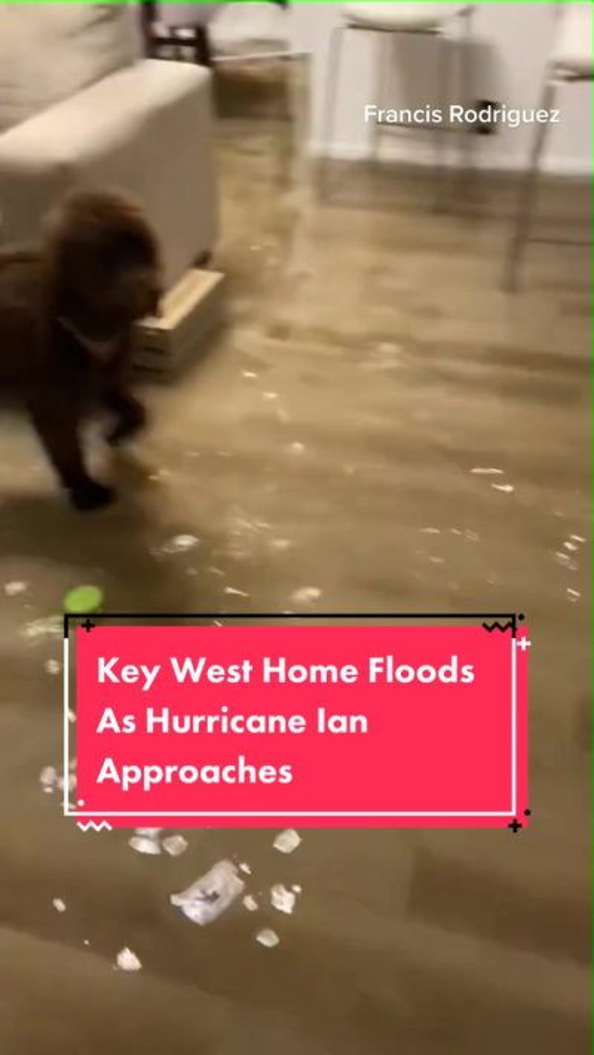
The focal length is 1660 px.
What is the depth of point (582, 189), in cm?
471.6
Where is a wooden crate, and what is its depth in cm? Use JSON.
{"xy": [180, 324], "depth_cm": 376.0}
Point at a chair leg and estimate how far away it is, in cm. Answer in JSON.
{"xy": [527, 195], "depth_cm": 456.9}
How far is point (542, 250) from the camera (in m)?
4.327
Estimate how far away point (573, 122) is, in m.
4.693
